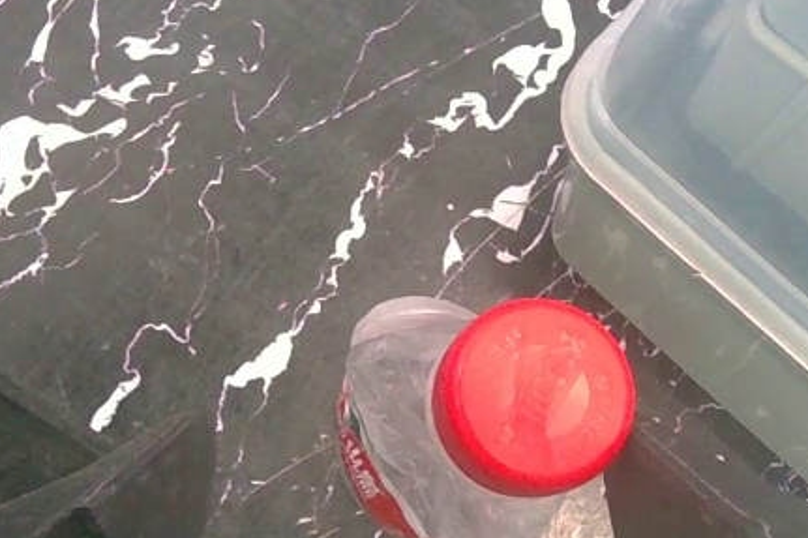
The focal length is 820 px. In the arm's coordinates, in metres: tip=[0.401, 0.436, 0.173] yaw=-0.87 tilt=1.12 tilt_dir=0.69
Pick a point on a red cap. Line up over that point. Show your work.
Red cap: pixel (535, 394)
Spot straight below the gripper: (401, 477)
Error right in the picture: about 0.019 m
Error up in the picture: about 0.001 m
Picture right, in the arm's axes = (cos(yaw), sin(yaw)) = (cos(-0.87), sin(-0.87)) = (0.645, -0.764)
Picture up, in the arm's axes = (-sin(yaw), cos(yaw)) = (0.764, 0.645)
Move = error right * picture right + error up * picture up = 0.019 * (0.645, -0.764) + 0.001 * (0.764, 0.645) = (0.013, -0.014) m
Goal = tip + move = (0.401, 0.436) + (0.013, -0.014) = (0.414, 0.422) m
Distance to move = sqrt(0.013^2 + (-0.014)^2) = 0.019 m
Already lined up (within 0.02 m)? 0.019 < 0.02, so yes
